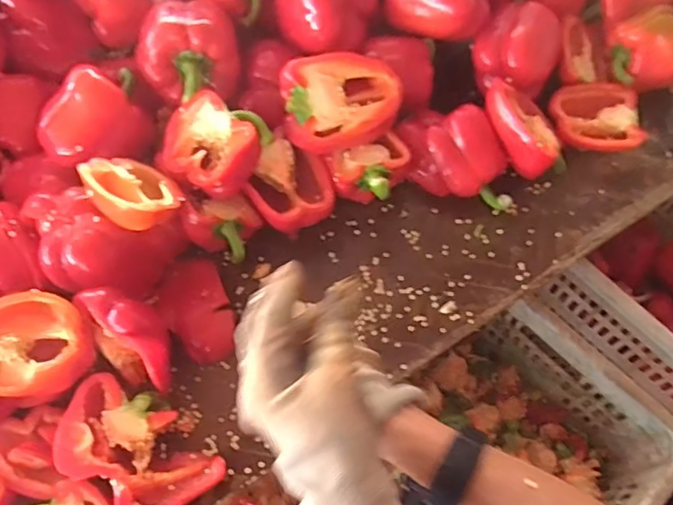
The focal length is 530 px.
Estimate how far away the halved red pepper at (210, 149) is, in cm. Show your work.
Edges: (170, 117), (249, 179)
True span ≈ 9.2 cm
Span in the image = √((249 - 170)² + (179 - 117)²) = 100 px
Distance = focal length · true span / span in the image = 530 · 9.2 / 100 = 48.8 cm
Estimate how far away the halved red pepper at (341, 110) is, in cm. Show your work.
Edges: (281, 97), (403, 97)
True span ≈ 11.6 cm
Span in the image = 403 - 281 = 122 px
Distance = focal length · true span / span in the image = 530 · 11.6 / 122 = 50.4 cm
